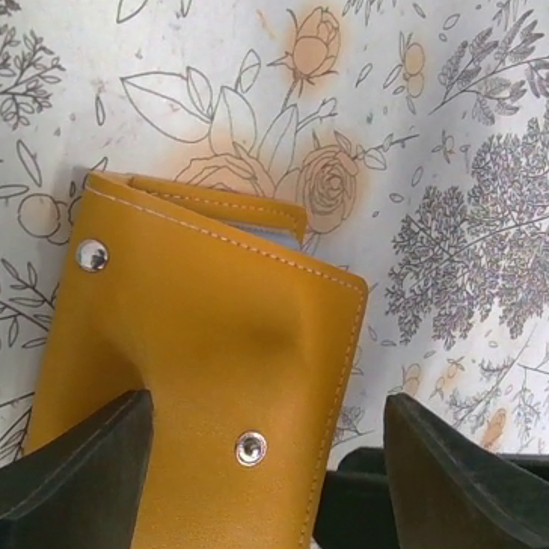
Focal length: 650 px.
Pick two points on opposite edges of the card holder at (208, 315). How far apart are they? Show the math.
Real span: about 7.5 cm
Opposite edges: (36, 390), (326, 455)
Span in pixels = sqrt((326 - 36)^2 + (455 - 390)^2) = 297 px
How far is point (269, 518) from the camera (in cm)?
16.6
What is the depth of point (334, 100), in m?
0.183
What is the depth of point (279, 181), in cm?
17.8
